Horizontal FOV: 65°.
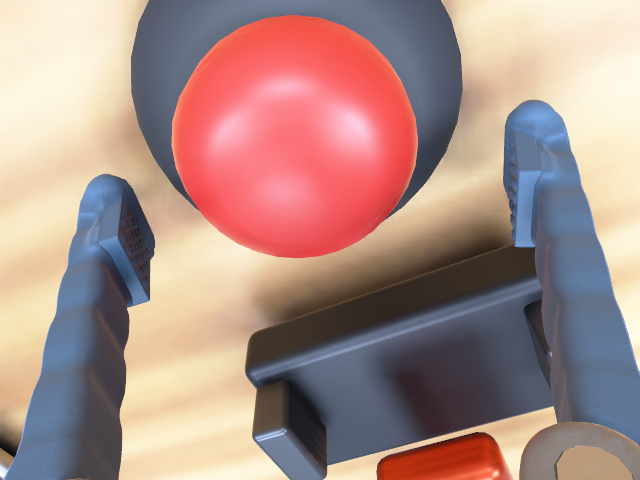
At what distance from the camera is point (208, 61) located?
123 millimetres

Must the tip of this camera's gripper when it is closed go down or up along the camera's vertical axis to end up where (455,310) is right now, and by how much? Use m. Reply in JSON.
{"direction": "down", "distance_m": 0.047}

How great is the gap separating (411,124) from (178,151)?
62 mm

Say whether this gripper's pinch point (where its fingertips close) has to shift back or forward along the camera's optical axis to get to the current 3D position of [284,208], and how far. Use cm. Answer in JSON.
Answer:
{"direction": "back", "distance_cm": 4.2}

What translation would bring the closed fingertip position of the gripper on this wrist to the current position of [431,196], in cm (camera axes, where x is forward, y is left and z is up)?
(2.4, -4.5, -0.4)

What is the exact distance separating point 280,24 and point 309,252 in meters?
0.062

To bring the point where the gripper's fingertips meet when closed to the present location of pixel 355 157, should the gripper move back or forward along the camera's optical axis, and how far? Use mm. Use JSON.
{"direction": "back", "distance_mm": 50}

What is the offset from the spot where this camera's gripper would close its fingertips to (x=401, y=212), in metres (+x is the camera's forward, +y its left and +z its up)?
(0.028, -0.034, -0.010)

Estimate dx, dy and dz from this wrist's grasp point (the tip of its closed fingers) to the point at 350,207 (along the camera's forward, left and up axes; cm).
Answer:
(-4.2, -0.9, -1.3)

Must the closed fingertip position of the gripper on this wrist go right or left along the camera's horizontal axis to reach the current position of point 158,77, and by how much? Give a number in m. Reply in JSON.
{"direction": "left", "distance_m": 0.046}

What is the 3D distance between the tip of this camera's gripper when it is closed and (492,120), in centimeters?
6.7

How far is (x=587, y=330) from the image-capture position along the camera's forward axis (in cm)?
8.8

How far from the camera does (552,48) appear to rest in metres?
0.167

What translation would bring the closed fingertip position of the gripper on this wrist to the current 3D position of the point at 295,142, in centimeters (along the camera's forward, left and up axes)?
(-5.3, 0.5, 0.2)

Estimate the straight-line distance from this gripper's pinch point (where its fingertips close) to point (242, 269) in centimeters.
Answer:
6.5

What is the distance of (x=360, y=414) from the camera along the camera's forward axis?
21.8 centimetres

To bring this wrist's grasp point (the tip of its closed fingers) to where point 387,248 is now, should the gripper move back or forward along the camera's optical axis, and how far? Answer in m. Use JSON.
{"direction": "forward", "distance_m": 0.039}

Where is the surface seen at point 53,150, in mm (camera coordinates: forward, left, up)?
(185, 98, 33)

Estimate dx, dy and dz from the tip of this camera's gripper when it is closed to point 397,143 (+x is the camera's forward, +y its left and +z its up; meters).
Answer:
(-0.048, -0.021, 0.003)

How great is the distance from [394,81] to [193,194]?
2.39 inches
